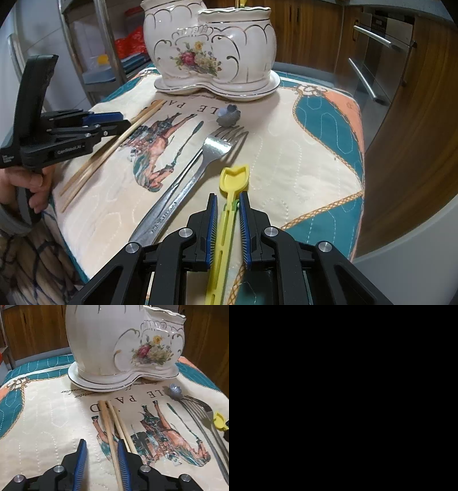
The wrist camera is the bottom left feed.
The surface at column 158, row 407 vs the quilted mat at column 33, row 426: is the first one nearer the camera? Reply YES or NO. NO.
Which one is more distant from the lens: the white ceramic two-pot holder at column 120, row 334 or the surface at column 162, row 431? The surface at column 162, row 431.
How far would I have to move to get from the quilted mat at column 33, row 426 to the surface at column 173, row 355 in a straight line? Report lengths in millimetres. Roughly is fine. Approx. 203 millimeters.
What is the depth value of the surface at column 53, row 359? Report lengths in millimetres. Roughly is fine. Approx. 227 millimeters.
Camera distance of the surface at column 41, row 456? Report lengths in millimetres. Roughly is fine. Approx. 105 millimeters.
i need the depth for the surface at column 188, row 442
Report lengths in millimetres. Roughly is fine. Approx. 133 millimeters.
